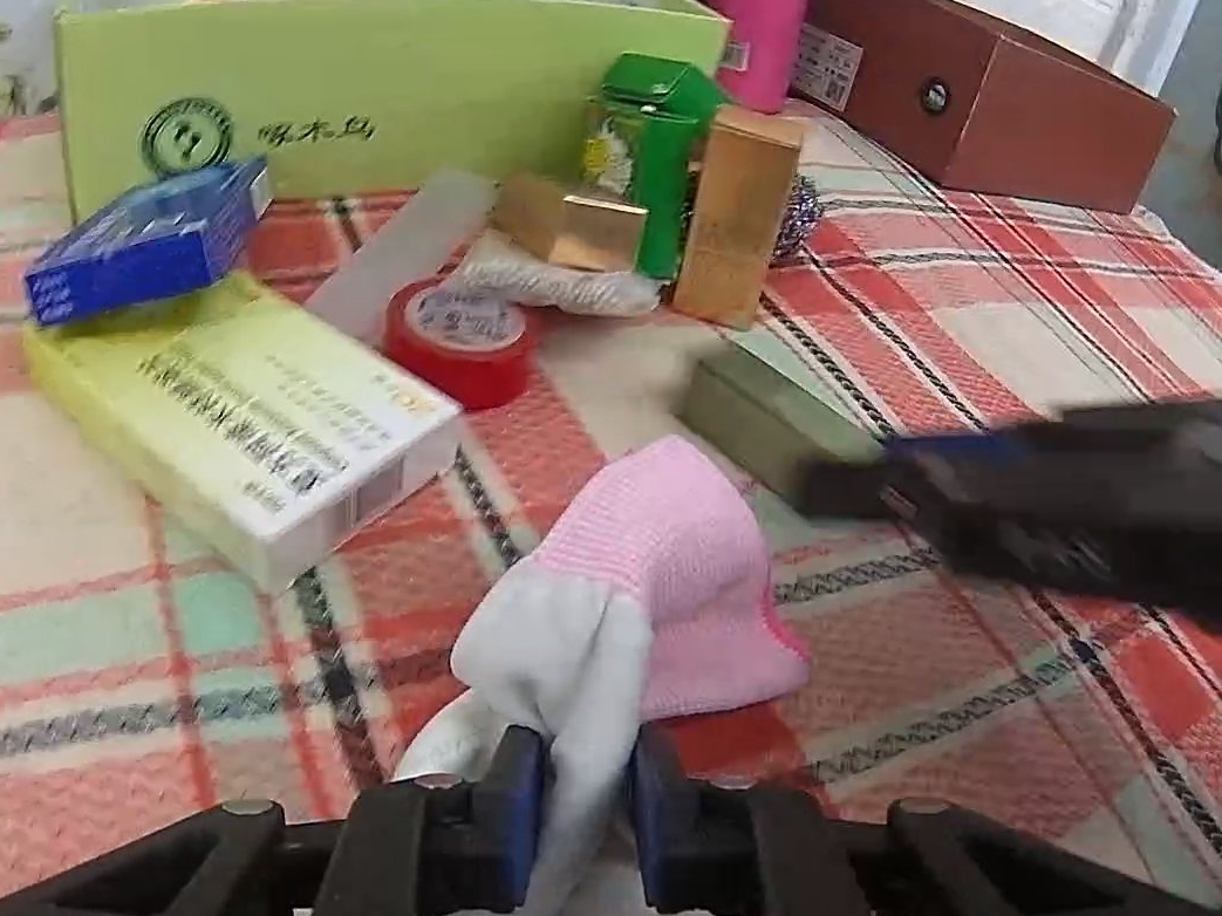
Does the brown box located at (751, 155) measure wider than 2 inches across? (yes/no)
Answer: No
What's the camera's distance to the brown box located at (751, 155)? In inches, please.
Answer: ~10.6 inches
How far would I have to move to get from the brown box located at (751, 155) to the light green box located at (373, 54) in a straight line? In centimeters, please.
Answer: ~14.3 centimeters
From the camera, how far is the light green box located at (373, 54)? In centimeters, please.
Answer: ~27.9 centimeters
